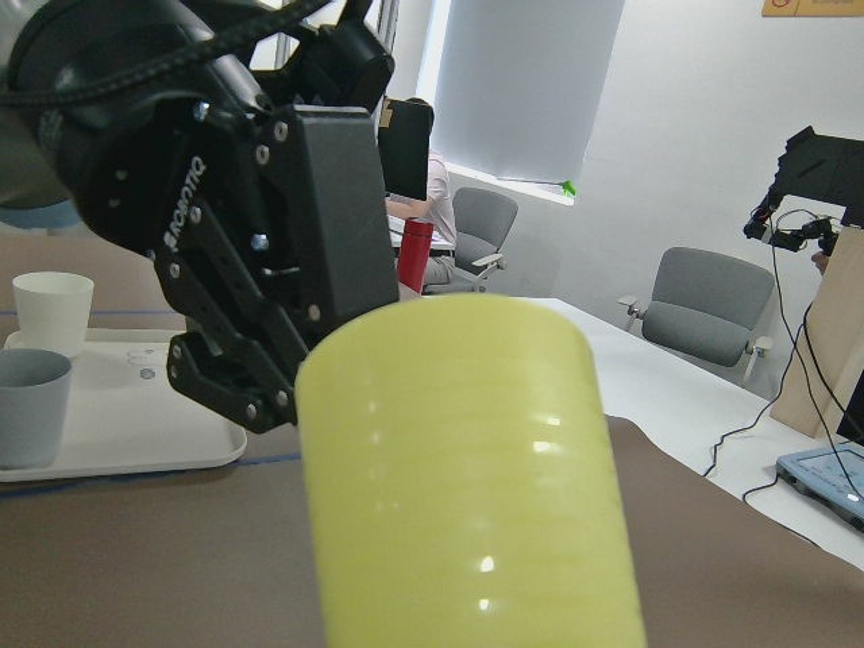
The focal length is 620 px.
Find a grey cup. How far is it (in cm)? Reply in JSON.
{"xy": [34, 374], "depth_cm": 52.6}
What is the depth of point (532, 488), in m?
0.123
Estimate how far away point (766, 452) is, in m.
1.092
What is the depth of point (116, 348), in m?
0.753
